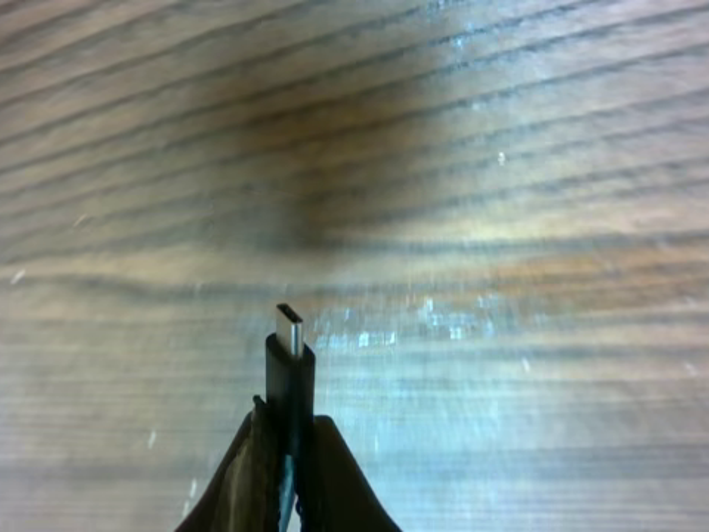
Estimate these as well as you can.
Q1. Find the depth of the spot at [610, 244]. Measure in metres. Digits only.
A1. 0.124

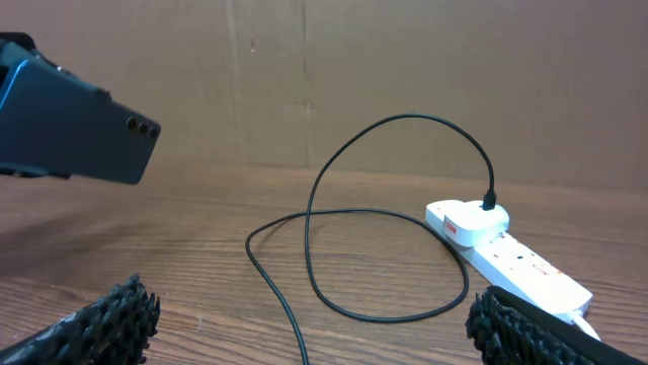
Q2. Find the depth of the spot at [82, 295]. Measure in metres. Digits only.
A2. 0.355

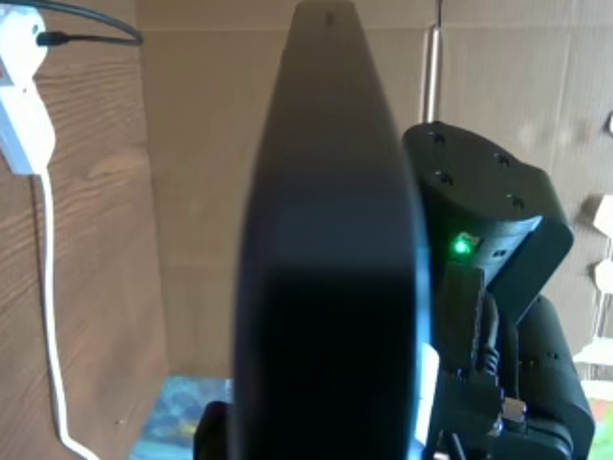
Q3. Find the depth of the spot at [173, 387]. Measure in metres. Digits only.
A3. 1.108

